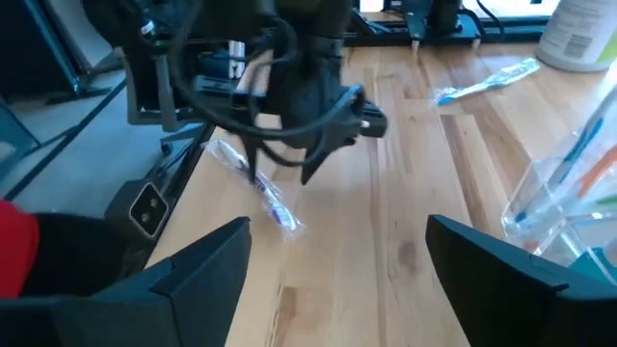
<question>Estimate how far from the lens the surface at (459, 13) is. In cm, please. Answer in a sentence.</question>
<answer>The surface at (459, 13) sits about 59.2 centimetres away.</answer>
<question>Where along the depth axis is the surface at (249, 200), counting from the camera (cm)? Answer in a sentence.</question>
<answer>The depth is 34.8 centimetres.</answer>
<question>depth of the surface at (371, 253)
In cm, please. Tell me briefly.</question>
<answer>Approximately 29.1 centimetres.</answer>
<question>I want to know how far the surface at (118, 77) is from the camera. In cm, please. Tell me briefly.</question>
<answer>Close to 233.3 centimetres.</answer>
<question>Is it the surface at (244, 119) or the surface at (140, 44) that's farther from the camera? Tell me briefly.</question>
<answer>Looks like the surface at (140, 44).</answer>
